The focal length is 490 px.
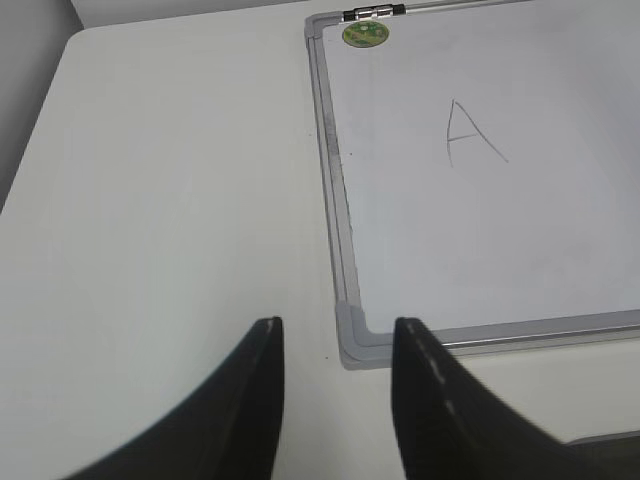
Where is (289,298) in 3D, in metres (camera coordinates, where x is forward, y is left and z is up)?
(0.388, 0.024, -0.059)

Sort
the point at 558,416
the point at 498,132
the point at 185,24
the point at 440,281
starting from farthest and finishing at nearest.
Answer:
the point at 185,24 → the point at 498,132 → the point at 440,281 → the point at 558,416

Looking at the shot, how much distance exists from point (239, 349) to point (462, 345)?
0.280m

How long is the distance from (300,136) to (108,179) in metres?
0.194

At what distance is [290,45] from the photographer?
0.602 meters

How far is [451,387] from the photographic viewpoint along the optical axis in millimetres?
85

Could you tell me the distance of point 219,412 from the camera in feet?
0.257

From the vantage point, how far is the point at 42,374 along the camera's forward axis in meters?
0.367

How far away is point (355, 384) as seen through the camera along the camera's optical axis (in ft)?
1.126

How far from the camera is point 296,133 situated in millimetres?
504

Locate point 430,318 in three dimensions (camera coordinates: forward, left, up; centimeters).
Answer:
(36.3, -8.1, -7.0)

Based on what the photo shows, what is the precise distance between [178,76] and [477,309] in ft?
1.409

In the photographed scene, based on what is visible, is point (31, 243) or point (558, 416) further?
point (31, 243)

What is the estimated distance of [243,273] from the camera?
40.6 centimetres

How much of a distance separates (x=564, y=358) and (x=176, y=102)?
1.487 feet

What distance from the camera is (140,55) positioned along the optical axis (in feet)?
2.027

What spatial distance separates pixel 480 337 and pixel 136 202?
325 millimetres

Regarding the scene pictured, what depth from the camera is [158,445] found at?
0.069 meters

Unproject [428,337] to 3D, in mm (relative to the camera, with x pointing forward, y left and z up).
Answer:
(106, -23, -25)

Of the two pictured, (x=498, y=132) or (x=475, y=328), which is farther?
(x=498, y=132)

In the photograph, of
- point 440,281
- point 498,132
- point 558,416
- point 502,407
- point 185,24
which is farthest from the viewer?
point 185,24

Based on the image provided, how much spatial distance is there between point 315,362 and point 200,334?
3.62 inches

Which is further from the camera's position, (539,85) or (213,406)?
(539,85)
